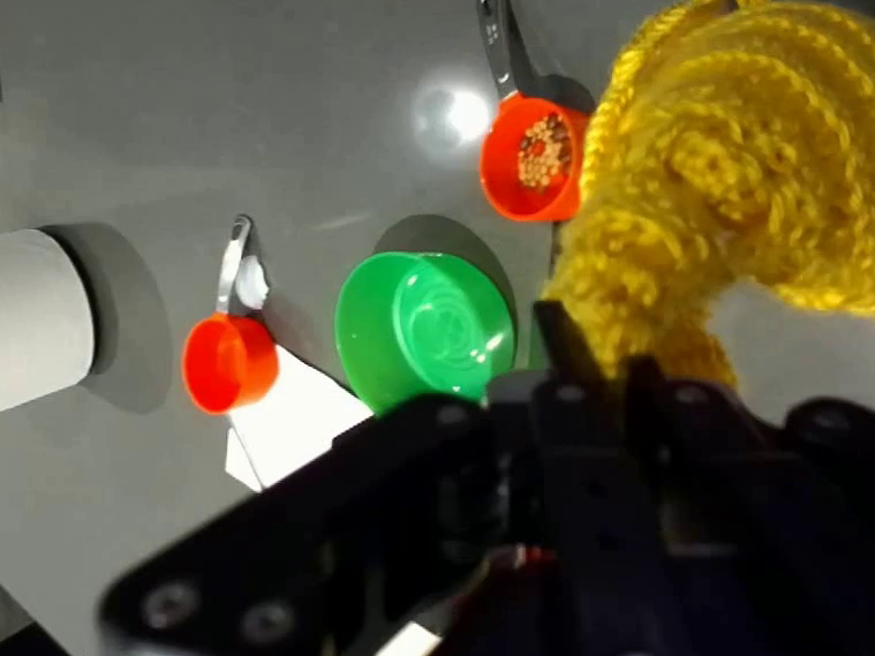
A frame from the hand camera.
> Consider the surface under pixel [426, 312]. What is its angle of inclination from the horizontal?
3 degrees
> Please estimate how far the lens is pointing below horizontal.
48 degrees
